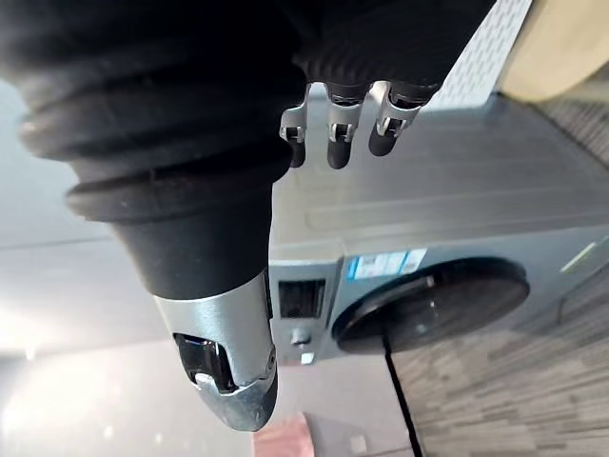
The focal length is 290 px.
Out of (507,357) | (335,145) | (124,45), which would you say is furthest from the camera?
(507,357)

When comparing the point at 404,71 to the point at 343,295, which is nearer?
the point at 404,71

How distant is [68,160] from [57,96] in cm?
1.4

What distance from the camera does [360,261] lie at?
47.3 cm

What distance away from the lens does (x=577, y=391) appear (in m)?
0.732

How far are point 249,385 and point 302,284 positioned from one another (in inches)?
15.46

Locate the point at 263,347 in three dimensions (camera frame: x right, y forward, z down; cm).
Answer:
(-1.1, 9.9, 3.7)

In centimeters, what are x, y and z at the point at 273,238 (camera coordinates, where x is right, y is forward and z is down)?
(-3.4, 44.6, 0.1)

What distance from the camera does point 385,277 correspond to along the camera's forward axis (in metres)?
0.524

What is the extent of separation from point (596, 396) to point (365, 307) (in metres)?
0.659

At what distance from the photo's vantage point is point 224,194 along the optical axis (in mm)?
61

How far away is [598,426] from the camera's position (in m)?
0.678

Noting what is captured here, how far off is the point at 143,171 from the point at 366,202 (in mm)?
481

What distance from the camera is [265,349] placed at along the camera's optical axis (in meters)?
0.101

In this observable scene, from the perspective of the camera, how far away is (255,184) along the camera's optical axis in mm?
64

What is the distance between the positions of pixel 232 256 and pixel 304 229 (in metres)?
0.391

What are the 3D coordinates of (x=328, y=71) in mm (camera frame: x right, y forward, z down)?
(8, 74, -42)

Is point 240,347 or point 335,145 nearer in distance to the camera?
point 240,347

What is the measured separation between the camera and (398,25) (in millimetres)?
64

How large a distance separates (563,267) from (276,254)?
0.637 m

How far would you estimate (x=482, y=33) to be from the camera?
0.377m

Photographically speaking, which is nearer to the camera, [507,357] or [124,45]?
[124,45]

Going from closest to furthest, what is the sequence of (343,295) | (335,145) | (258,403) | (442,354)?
(258,403), (335,145), (343,295), (442,354)
